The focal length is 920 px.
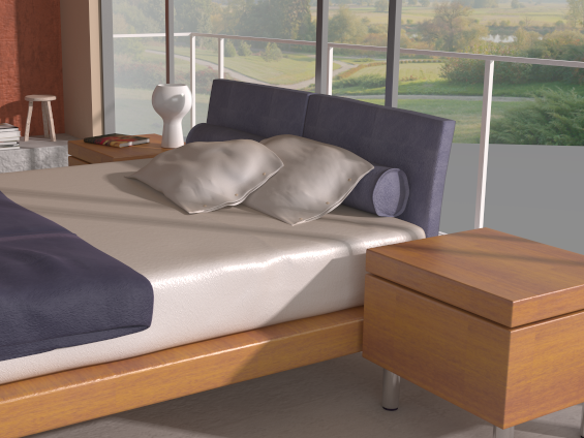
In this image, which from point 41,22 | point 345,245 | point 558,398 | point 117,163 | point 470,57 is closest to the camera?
point 558,398

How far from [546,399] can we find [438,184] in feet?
3.23

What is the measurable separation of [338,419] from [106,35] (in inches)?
176

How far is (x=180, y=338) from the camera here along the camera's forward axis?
9.32 feet

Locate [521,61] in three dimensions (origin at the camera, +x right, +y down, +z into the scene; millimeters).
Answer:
(1124, -777, 4598)

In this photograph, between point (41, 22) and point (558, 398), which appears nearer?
point (558, 398)

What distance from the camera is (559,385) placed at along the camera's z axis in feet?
9.16

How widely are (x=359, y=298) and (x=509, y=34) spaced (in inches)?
823

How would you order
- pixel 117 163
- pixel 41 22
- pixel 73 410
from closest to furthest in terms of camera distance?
pixel 73 410
pixel 117 163
pixel 41 22

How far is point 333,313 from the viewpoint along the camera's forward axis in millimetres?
3214

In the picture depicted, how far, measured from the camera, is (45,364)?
259 cm

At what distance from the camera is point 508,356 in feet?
8.63

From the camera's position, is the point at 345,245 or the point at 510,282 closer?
the point at 510,282

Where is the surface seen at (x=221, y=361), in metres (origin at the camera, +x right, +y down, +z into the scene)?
(-0.22, 0.44, 2.87)

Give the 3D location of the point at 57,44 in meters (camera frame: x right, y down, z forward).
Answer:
(-1.87, -1.39, 7.18)

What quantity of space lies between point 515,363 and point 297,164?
4.29 feet

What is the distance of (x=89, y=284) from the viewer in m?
2.61

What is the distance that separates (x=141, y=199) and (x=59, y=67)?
3.91 m

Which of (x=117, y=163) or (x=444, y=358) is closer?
(x=444, y=358)

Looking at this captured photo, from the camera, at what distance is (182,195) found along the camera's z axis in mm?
3612

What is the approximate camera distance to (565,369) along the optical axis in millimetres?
2791

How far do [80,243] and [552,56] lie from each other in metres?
21.6

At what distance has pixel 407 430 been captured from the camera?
3.05m
